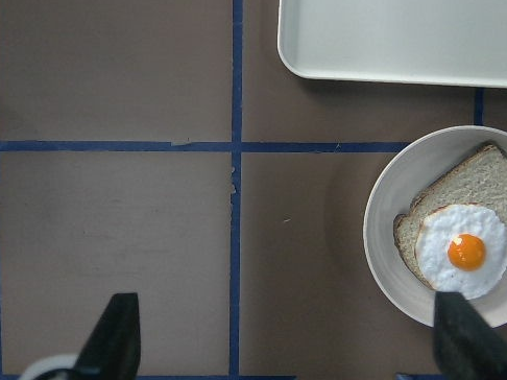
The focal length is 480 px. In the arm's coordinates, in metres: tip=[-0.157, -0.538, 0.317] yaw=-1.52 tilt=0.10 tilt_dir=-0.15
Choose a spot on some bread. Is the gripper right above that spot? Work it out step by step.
Bread: pixel (486, 181)
Going straight down, the gripper lands at: (253, 185)
Error right in the image ≈ 0.221 m
Error up in the image ≈ 0.002 m
Image right, in the arm's axes = (cos(yaw), sin(yaw)) = (cos(-1.52), sin(-1.52)) = (0.051, -0.999)
Image up, in the arm's axes = (-sin(yaw), cos(yaw)) = (0.999, 0.051)
Move = error right × image right + error up × image up = 0.221 × (0.051, -0.999) + 0.002 × (0.999, 0.051) = (0.013, -0.221) m
Target = tip + move = (-0.157, -0.538) + (0.013, -0.221) = (-0.144, -0.759) m
Distance to move = √(0.013² + (-0.221)²) = 0.221 m
Lined up (within 0.02 m)? 0.221 ≥ 0.02, so no
